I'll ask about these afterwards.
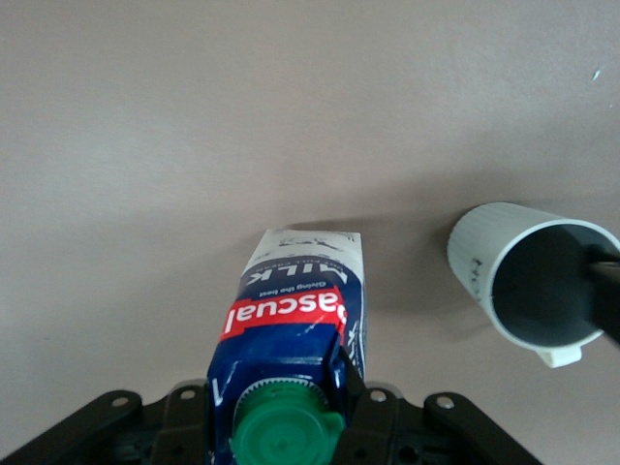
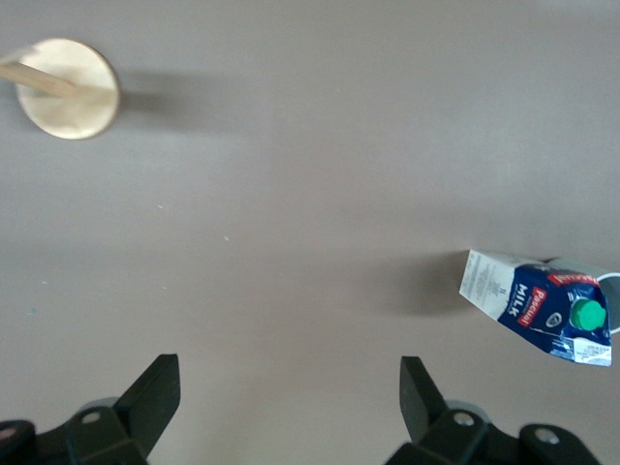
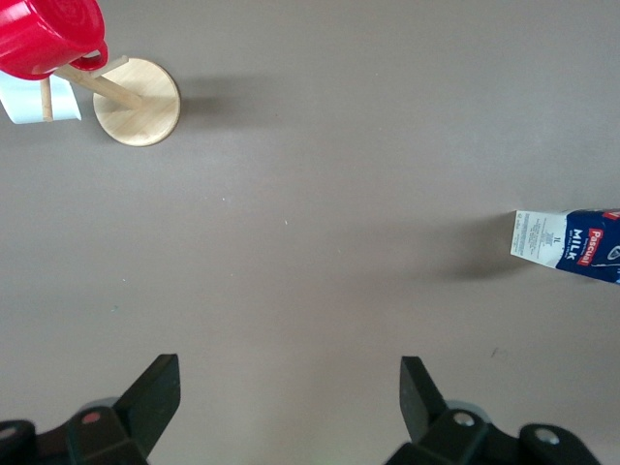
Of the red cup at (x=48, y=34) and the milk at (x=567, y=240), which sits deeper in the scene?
milk
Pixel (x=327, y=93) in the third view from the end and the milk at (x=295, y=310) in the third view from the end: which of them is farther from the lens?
pixel (x=327, y=93) in the third view from the end
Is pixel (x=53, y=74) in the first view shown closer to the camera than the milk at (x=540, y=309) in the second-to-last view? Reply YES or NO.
YES
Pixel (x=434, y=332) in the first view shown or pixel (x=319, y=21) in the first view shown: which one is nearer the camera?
pixel (x=319, y=21) in the first view shown
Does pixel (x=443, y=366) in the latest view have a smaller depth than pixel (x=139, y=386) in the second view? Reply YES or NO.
NO
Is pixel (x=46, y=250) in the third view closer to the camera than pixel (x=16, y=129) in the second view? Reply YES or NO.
NO
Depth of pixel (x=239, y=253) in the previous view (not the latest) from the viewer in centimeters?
54.6
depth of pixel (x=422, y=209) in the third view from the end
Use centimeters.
30.9
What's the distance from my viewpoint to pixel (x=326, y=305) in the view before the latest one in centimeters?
56.7
